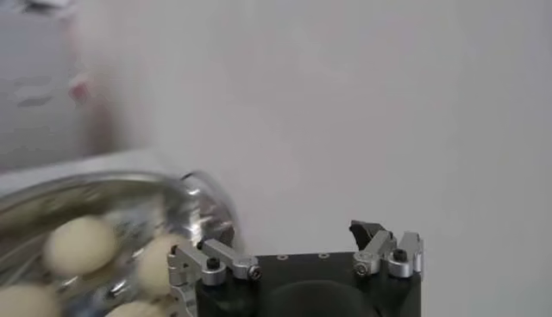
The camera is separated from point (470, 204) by 11.5 inches.
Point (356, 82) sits 13.4 inches from the camera.
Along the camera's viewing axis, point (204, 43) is 20.9 inches out.
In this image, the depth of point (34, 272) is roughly 13.2 inches.
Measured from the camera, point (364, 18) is 12.5 inches away.
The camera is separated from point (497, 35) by 9.6 inches.
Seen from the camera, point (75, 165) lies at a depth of 28.9 inches.
